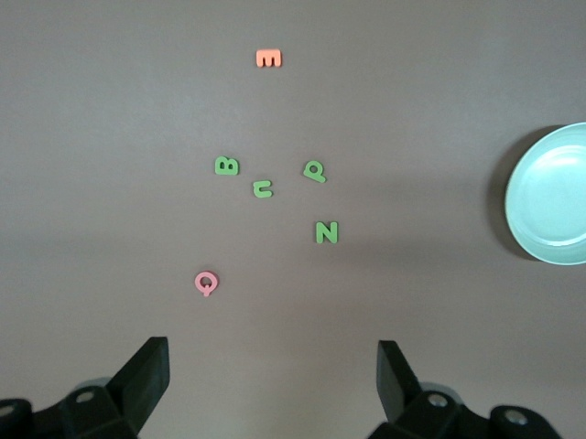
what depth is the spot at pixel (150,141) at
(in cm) 49.1 centimetres
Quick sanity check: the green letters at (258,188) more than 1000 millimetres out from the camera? No
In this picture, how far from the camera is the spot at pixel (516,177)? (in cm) 49.3 centimetres
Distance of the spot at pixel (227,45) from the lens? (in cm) 46.7 centimetres
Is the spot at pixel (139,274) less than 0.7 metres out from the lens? Yes
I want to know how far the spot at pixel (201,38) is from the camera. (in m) 0.465 metres
